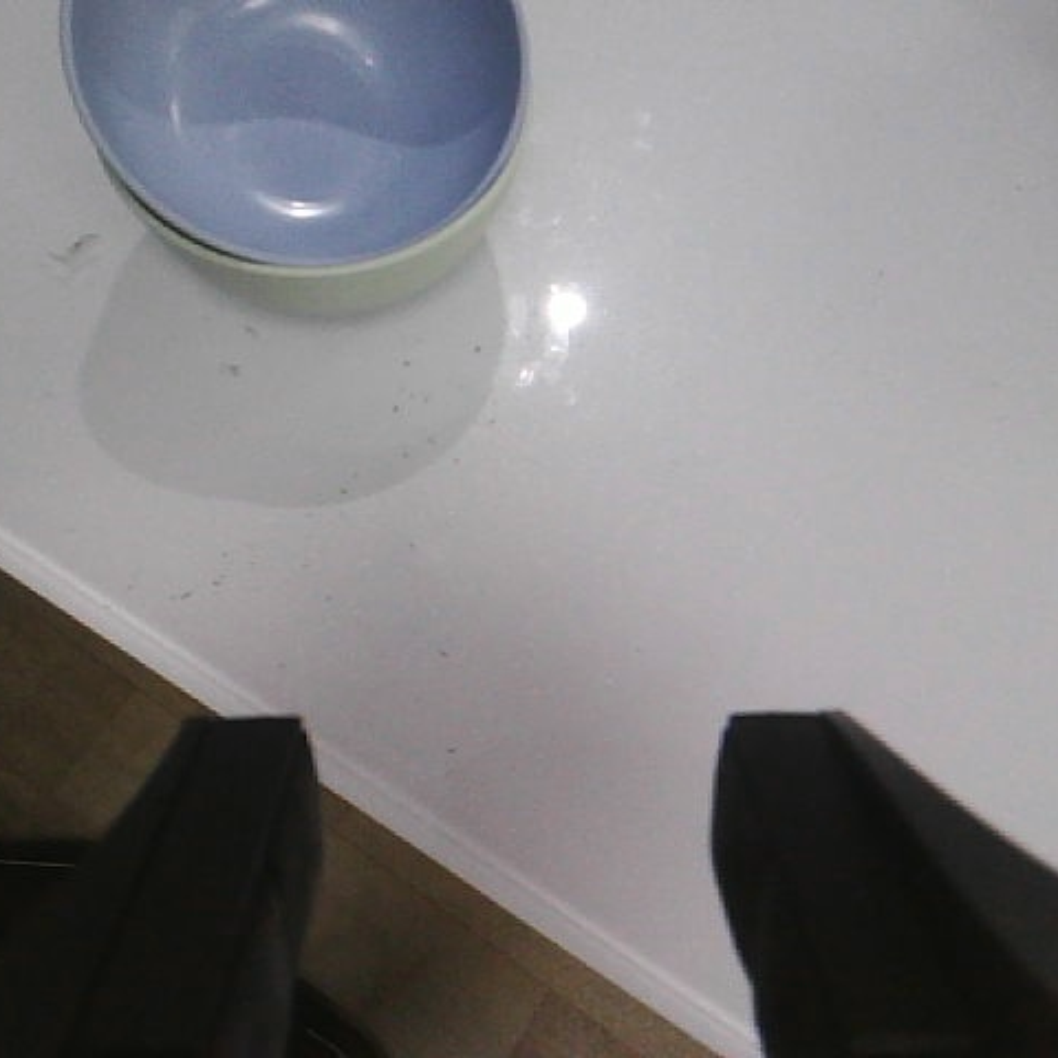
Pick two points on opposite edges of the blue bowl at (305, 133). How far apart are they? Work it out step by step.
Physical size ≈ 12.5 cm
Opposite edges: (89, 134), (516, 134)
Apparent size = 516 - 89 = 427 px
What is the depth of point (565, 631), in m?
0.33
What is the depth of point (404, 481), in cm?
34.9
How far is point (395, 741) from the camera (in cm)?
31.7
